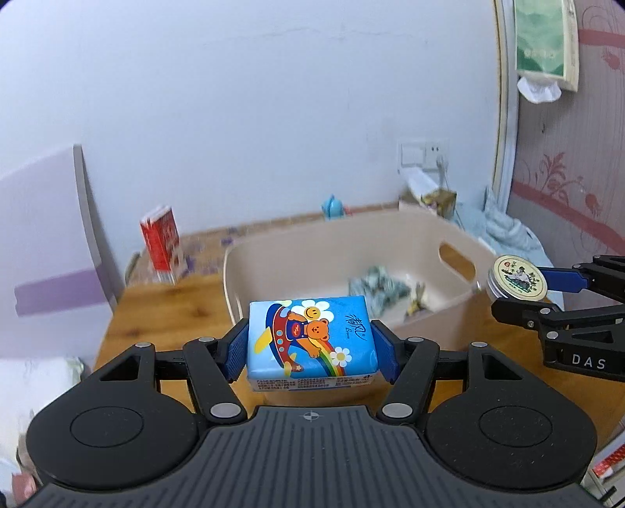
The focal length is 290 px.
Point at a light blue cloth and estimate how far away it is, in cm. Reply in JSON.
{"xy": [504, 233], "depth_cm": 64.2}
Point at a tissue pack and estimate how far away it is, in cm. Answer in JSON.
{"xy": [302, 344], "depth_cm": 12.6}
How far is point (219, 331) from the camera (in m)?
0.380
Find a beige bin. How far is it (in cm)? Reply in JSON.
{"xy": [311, 260], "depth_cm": 39.8}
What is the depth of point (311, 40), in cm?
49.2
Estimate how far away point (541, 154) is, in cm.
59.9
